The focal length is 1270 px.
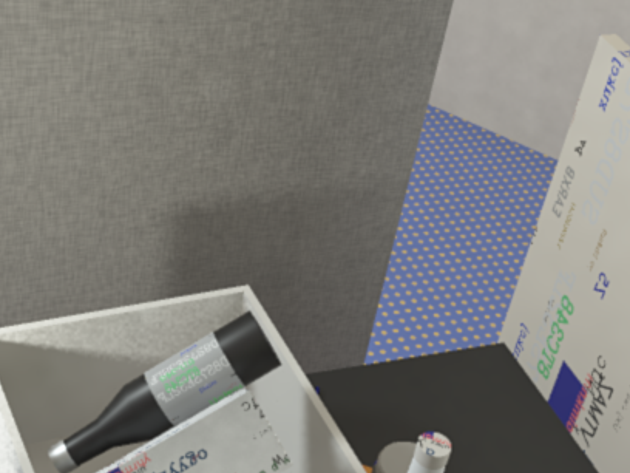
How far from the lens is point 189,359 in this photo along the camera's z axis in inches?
45.76

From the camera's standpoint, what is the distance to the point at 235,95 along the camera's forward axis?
1648 mm

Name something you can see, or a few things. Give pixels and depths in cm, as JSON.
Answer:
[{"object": "bottle", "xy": [173, 391], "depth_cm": 115.4}]

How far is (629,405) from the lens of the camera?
1.396 m

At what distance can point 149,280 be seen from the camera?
1783 mm

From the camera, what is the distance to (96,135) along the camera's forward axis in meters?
1.602

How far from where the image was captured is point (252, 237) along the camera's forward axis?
1.809 metres
